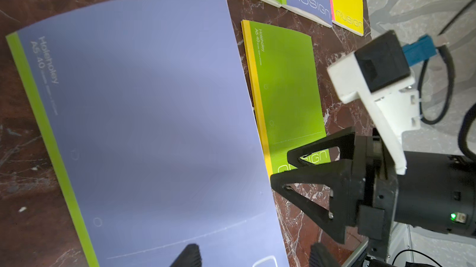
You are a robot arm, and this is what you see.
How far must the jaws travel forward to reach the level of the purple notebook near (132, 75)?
Roughly 0.069 m
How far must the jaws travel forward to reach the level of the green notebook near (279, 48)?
Roughly 0.257 m
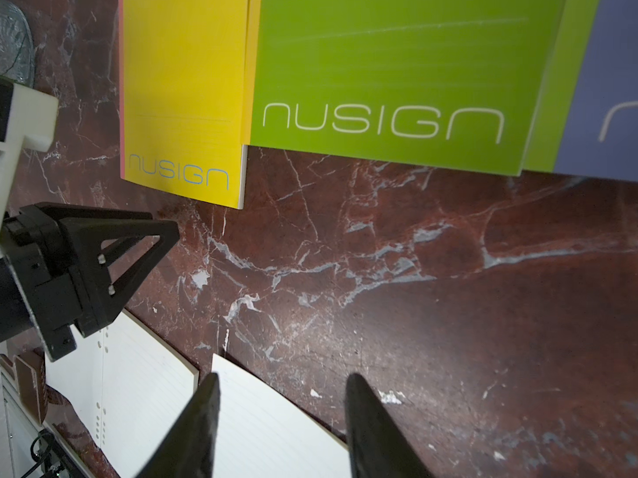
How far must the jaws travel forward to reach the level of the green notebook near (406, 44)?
Roughly 0.092 m
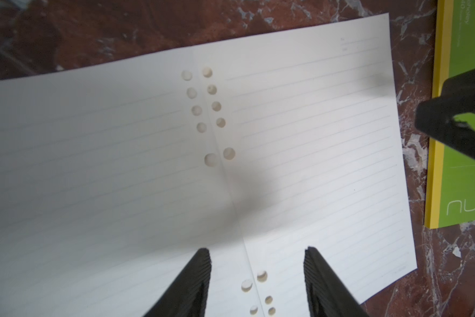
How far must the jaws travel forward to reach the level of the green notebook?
Roughly 0.081 m
